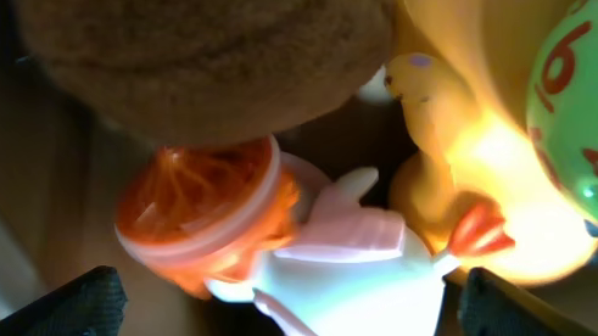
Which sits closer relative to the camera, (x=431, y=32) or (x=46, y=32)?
(x=46, y=32)

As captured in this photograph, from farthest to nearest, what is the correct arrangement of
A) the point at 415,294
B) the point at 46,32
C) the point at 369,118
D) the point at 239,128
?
the point at 369,118, the point at 415,294, the point at 239,128, the point at 46,32

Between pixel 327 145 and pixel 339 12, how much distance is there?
82 mm

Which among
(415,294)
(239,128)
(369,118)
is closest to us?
(239,128)

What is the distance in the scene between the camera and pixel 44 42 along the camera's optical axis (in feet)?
0.24

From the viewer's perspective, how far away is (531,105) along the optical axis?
0.08 m

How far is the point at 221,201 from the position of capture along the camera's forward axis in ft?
0.34

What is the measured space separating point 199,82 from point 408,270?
3.05 inches

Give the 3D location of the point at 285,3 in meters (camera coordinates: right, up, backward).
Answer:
(-0.003, 0.033, -0.077)

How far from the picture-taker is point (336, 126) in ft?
0.53

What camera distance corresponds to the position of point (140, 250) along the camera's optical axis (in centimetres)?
10.1

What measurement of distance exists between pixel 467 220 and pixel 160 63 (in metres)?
0.10

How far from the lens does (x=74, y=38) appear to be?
0.239ft

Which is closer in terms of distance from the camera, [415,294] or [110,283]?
[110,283]

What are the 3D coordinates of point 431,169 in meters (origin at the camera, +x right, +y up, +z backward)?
(0.041, 0.000, -0.125)

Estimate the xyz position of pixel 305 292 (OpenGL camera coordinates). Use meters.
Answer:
(0.002, -0.036, -0.117)

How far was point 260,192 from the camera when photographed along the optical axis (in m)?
0.10

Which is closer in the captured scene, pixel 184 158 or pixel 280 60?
pixel 280 60

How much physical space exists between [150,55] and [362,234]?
0.07m

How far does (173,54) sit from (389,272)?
81 millimetres

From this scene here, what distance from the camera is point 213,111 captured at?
3.42 inches

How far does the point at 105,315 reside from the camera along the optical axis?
9.1 centimetres

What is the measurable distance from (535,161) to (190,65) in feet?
0.30
